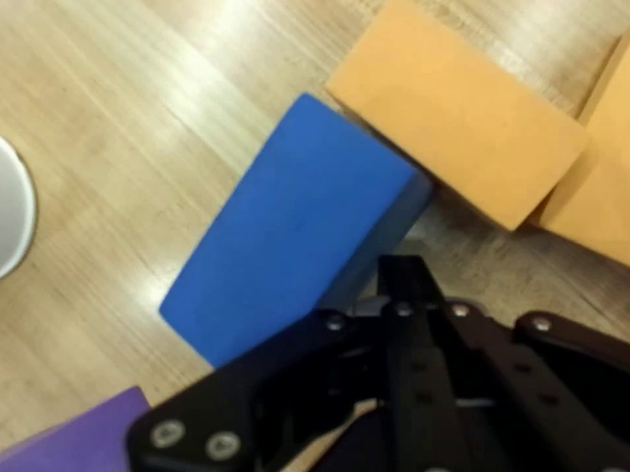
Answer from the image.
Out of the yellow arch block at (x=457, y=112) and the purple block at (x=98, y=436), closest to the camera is the yellow arch block.
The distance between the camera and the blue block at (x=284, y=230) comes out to 10.8 cm.
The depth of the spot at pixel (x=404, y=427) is 7.7 cm.
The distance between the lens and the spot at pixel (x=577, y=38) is 18.0 cm.
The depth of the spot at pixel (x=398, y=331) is 11.4 cm.
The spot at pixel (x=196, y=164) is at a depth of 21.4 cm.
